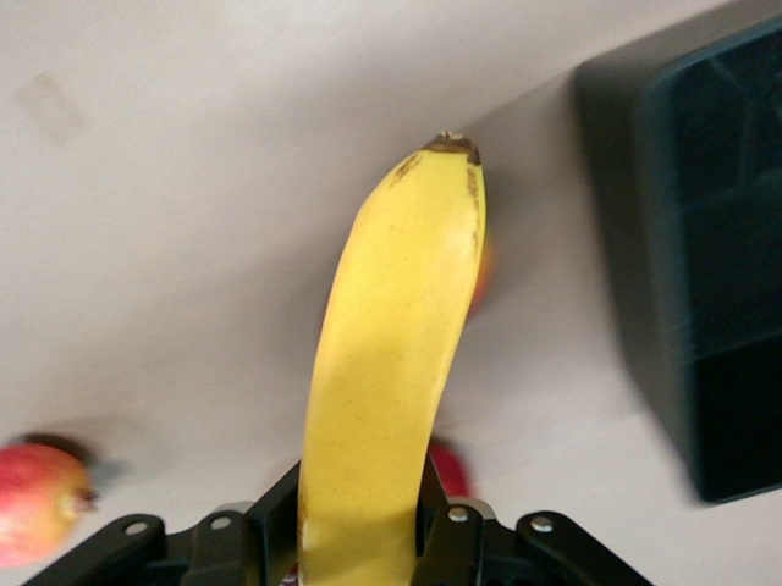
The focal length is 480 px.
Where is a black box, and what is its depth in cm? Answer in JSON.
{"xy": [697, 282], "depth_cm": 30.8}
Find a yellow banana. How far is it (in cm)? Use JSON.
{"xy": [391, 365], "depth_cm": 11.1}
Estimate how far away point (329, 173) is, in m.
0.261
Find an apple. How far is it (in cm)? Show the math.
Location: (38, 501)
Edge pixels: (47, 446), (47, 557)
Apparent size = 557 - 446 = 111 px
True size ≈ 7.2 cm
Depth = focal length · true size / apparent size = 480 · 7.2 / 111 = 31.1 cm
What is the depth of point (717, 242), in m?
0.294
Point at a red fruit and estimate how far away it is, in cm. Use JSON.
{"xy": [450, 465], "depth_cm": 34.6}
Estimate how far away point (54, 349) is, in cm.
30.7
